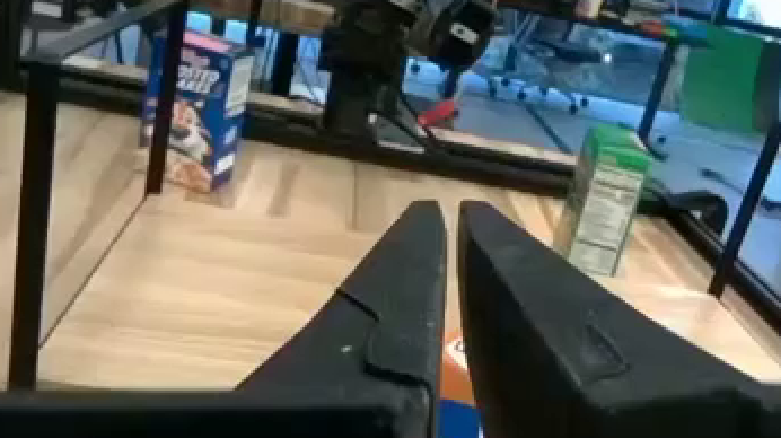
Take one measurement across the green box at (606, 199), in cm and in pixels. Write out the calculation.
Physical span ≈ 5.0 cm
Endpoints: (573, 189), (635, 209)
Span in pixels = √((635 − 573)² + (209 − 189)²) = 65 px
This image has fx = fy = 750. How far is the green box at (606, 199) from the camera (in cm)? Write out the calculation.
Distance = focal length × physical span / span in pixels = 750 × 5.0 / 65 = 57.7 cm
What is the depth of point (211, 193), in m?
0.573
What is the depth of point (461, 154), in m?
0.792
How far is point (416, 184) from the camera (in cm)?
69.8
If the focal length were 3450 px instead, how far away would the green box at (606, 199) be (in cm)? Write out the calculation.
Distance = focal length × physical span / span in pixels = 3450 × 5.0 / 65 = 265.4 cm
